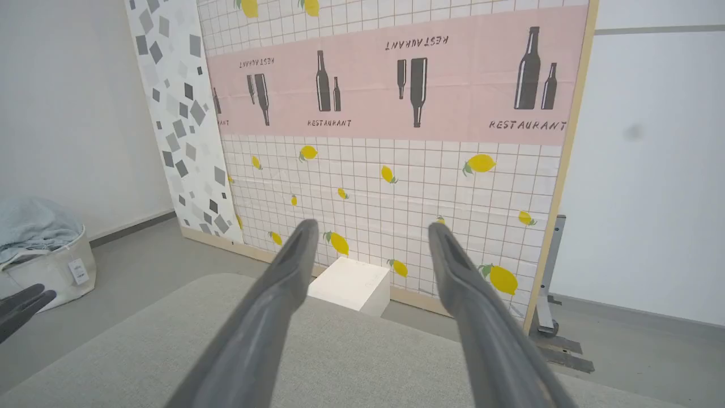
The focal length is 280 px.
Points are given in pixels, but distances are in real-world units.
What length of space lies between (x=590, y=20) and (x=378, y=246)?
2.658 feet

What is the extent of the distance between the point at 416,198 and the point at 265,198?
66.6 cm

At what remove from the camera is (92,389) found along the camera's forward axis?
0.37 metres

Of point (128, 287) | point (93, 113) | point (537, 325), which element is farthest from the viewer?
point (93, 113)

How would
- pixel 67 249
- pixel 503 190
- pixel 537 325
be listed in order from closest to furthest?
pixel 503 190
pixel 537 325
pixel 67 249

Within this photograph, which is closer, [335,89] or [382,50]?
[382,50]

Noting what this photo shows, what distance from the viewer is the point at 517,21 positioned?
613 mm

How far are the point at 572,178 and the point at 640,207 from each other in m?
0.19

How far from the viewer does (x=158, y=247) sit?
155.5 centimetres

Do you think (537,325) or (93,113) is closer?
(537,325)

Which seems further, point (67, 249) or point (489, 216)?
point (67, 249)

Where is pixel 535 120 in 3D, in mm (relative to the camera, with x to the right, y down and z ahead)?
(418, -199, 658)

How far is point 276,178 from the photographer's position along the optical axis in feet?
3.67

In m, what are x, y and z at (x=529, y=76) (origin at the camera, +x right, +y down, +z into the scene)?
(0.392, -0.296, 0.637)

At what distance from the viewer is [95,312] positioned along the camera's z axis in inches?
42.42

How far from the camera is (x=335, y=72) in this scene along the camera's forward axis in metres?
0.85

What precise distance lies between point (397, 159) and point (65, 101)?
1.72 m

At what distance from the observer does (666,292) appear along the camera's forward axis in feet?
2.54

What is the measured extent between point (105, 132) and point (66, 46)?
0.44 m

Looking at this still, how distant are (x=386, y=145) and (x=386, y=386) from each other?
650mm

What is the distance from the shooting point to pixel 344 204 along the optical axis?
1005mm

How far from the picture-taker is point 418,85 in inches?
29.83

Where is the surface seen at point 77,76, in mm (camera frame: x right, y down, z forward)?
(-1456, -654, 1347)
